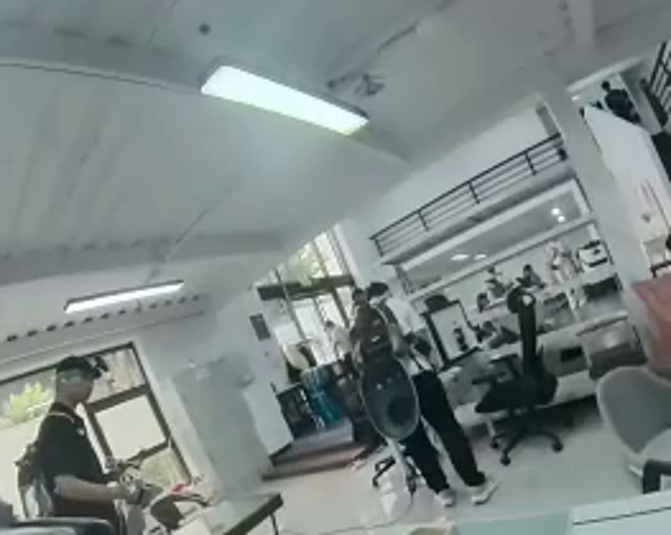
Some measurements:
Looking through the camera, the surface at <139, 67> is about 5.6 feet away.
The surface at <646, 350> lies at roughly 7.3 feet from the camera.
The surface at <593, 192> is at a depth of 8.9 feet.
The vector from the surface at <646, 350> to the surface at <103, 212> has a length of 13.5 feet.
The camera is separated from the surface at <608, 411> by 3.0 feet.
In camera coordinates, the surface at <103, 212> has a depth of 9.1 feet.
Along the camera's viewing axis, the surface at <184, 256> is 12.4 feet out.
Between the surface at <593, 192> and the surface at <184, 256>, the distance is 12.0 feet.
